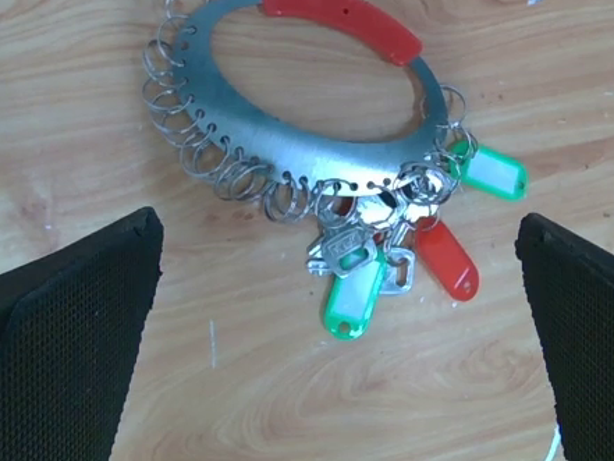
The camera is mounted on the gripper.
Where does the broader green tag at (494, 174) sit, left or right, with respect to the gripper?
=> right
How far from the tips of my gripper is the green key at (355, 290), in cm?
=> 15.0
how far is the red-headed key at (440, 252) in front of gripper along the direction its pointing
Answer in cm.
=> 7.2
does the tool need to go right to center on the red-headed key at (440, 252)
=> yep
